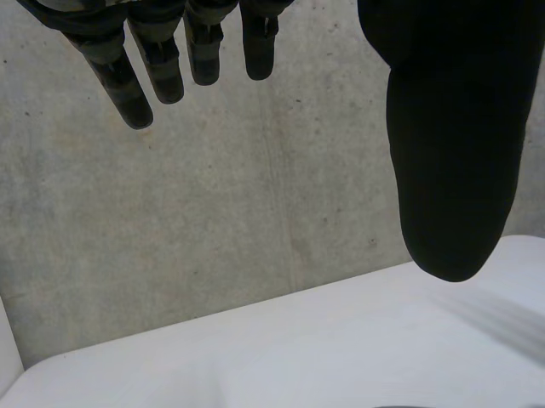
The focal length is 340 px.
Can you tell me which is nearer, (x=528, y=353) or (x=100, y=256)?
(x=528, y=353)

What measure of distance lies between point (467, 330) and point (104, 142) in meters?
0.726

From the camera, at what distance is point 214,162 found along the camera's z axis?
69.8 cm

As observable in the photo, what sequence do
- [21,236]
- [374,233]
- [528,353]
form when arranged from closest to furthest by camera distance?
[528,353]
[21,236]
[374,233]

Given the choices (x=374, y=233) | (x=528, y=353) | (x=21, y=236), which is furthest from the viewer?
(x=374, y=233)

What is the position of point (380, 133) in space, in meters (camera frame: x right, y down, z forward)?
(0.251, -0.174, 0.782)

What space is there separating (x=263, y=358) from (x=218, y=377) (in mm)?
78

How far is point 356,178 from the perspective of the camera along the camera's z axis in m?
0.781

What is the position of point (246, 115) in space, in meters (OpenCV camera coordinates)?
(-0.056, -0.193, 0.702)

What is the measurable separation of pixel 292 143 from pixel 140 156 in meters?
0.316

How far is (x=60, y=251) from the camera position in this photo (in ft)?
2.131

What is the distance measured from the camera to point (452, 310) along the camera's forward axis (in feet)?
1.952

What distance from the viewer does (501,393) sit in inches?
15.97

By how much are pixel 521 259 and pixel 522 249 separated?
71mm

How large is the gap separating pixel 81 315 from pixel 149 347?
0.165 metres

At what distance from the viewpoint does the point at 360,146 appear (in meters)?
0.773

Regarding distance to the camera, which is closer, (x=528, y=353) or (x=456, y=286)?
(x=528, y=353)

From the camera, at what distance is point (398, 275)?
771 mm

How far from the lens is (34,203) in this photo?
0.628m

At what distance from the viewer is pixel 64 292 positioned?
660mm

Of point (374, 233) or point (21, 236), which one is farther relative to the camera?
point (374, 233)

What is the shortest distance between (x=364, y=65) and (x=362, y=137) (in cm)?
15.9

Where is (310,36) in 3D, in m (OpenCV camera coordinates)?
(0.079, -0.366, 0.711)
